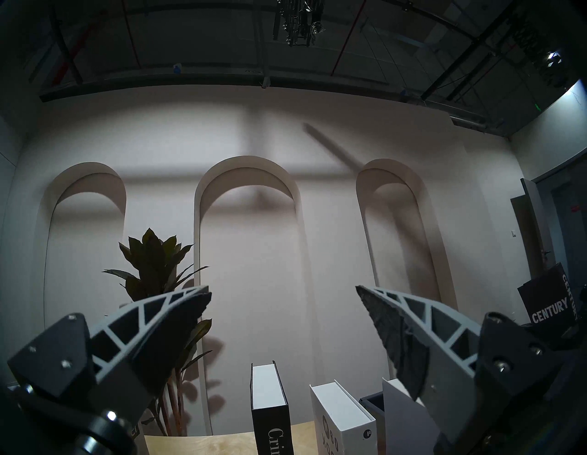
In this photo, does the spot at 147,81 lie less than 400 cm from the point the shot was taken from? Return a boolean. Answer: True
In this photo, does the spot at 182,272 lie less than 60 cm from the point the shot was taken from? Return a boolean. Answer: False
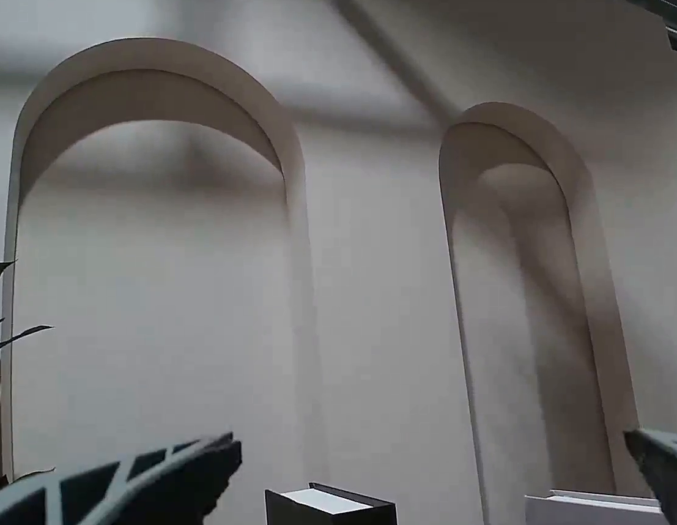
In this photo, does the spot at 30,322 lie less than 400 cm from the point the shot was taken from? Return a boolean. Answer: True
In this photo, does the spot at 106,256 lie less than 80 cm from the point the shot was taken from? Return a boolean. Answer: False
